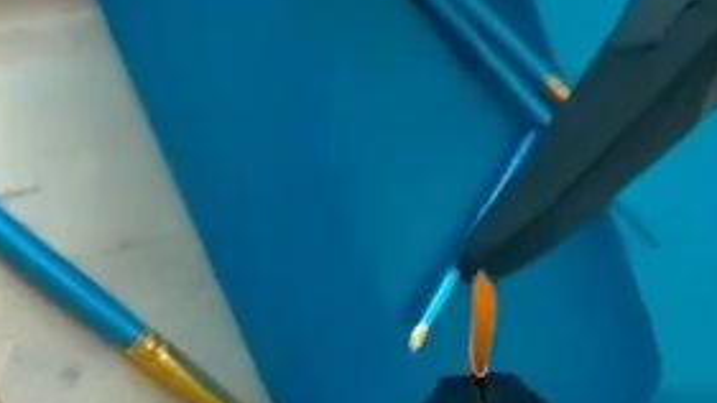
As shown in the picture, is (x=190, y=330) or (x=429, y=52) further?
(x=429, y=52)

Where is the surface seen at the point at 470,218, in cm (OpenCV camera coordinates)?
(3.6, 0.6, 26.4)

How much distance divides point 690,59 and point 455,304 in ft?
0.483

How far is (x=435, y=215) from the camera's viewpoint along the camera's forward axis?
0.835 feet

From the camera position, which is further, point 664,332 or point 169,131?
point 664,332

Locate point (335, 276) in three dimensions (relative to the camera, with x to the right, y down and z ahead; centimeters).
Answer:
(-0.5, 1.6, 17.1)

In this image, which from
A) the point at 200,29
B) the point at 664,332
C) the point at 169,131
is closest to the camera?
the point at 200,29

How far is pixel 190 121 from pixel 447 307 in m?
0.101

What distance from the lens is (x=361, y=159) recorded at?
24.1cm

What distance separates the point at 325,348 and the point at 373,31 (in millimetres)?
112

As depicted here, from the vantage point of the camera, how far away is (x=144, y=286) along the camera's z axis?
0.639ft

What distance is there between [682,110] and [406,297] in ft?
0.417

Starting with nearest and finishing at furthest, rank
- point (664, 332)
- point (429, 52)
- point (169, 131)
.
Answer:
point (169, 131), point (429, 52), point (664, 332)

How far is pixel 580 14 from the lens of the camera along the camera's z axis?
30.4 cm

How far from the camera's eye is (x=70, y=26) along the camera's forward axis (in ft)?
0.648

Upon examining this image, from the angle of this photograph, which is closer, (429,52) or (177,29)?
(177,29)

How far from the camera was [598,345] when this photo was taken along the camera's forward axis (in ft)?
0.963

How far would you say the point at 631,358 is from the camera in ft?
1.001

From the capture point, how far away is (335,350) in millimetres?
180

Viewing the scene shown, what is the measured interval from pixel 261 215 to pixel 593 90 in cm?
8.7

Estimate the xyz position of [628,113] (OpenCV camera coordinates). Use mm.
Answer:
(38, -12, 114)

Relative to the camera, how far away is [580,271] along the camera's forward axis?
296 millimetres

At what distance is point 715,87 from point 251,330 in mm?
121
